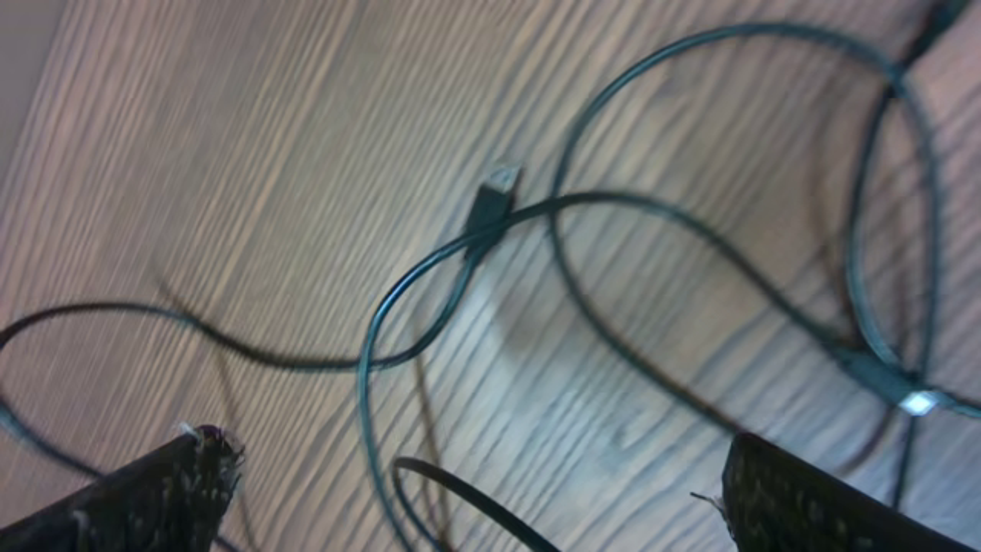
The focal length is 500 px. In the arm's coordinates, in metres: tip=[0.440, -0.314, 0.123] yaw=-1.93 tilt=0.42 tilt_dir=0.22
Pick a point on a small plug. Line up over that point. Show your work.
Small plug: at (492, 206)
Where the gripper would land: (557, 330)
Error right in the picture ≈ -0.029 m
Error up in the picture ≈ 0.054 m
Picture right, in the arm's axes = (cos(yaw), sin(yaw)) = (cos(-1.93), sin(-1.93)) = (-0.352, -0.936)
Picture up, in the arm's axes = (-sin(yaw), cos(yaw)) = (0.936, -0.352)
Move = error right × picture right + error up × picture up = -0.029 × (-0.352, -0.936) + 0.054 × (0.936, -0.352) = (0.061, 0.008) m
Target = tip + move = (0.440, -0.314) + (0.061, 0.008) = (0.501, -0.306) m
Length of the move = √(0.061² + 0.008²) = 0.062 m
Lined up already (within 0.02 m)? 0.062 ≥ 0.02, so no
